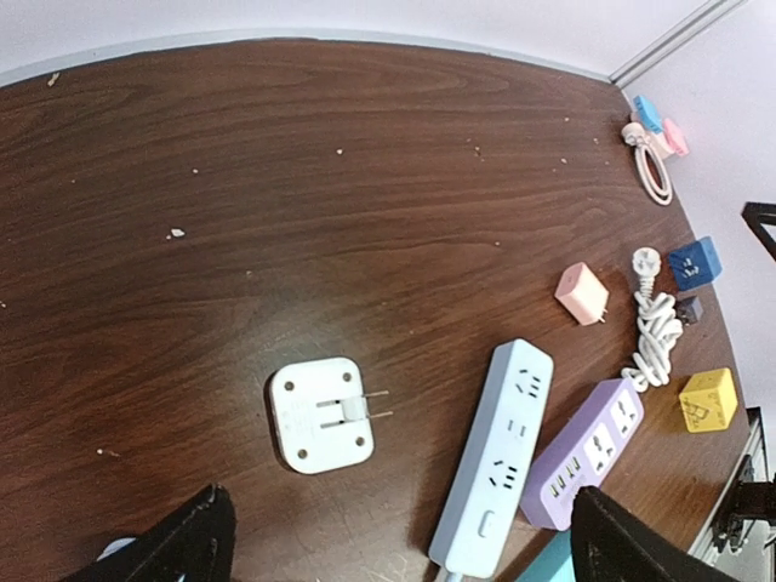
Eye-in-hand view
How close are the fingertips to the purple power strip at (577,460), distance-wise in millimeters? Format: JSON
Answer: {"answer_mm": 250}
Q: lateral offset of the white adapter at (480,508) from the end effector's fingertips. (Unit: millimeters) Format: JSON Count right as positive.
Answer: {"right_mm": 52}
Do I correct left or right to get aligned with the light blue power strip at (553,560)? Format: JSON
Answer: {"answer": "right"}
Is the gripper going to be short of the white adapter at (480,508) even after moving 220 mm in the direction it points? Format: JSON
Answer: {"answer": false}
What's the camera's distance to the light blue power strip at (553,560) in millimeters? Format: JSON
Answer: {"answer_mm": 267}
